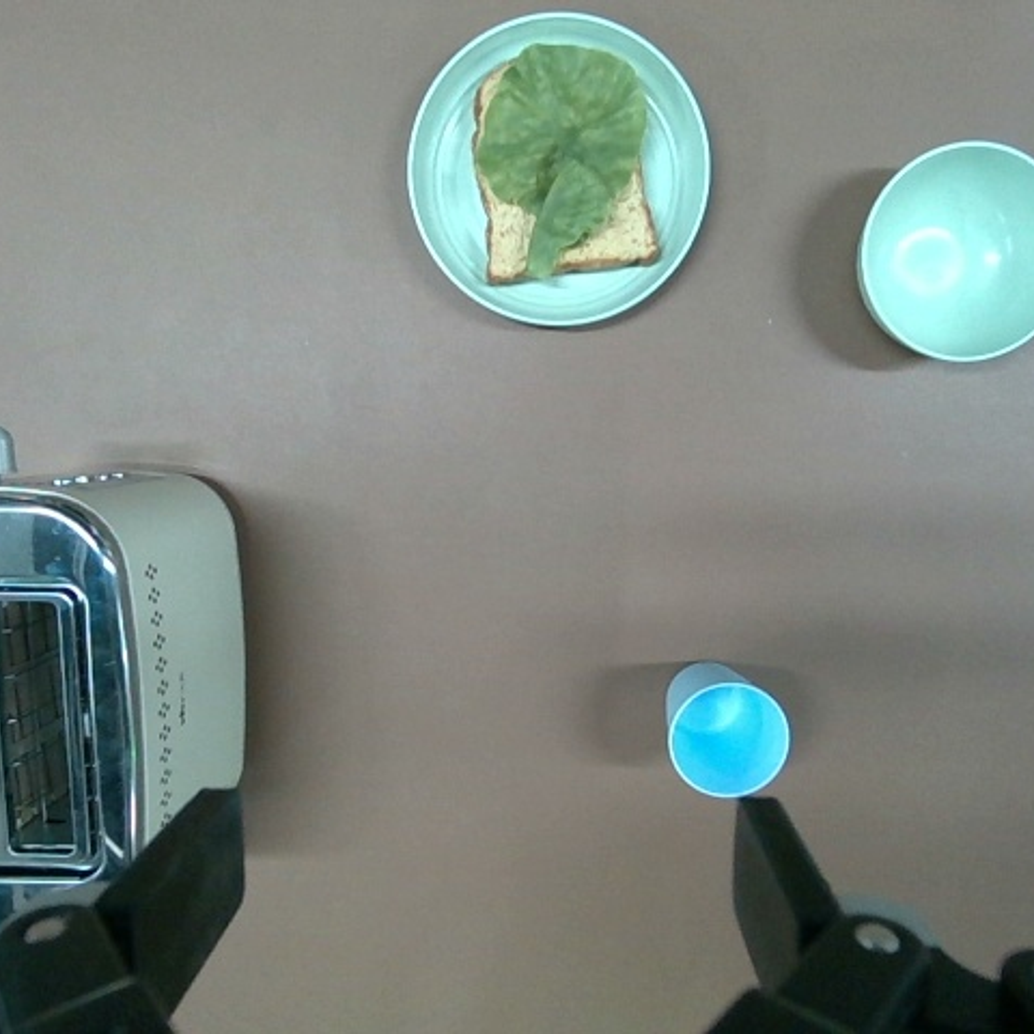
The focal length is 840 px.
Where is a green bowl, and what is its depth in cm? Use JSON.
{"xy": [970, 238], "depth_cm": 55.8}
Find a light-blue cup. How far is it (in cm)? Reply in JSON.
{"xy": [724, 727], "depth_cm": 58.7}
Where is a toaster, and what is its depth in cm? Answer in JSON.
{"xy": [85, 587], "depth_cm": 42.8}
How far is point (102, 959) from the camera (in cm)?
10.4
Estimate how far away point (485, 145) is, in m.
0.545
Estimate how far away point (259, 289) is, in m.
0.580
